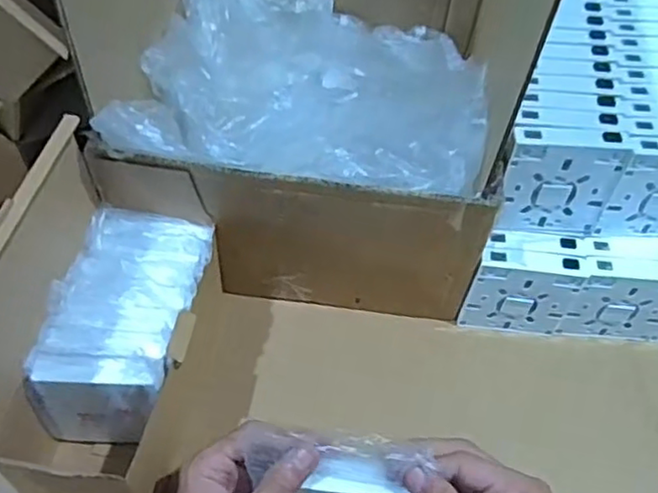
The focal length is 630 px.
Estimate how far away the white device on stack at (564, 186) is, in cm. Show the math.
Endpoints: (503, 178), (621, 178)
Actual size ≈ 9.2 cm
Size in the image = 621 - 503 = 118 px
Depth = focal length * actual size / size in the image = 630 * 9.2 / 118 = 49.1 cm
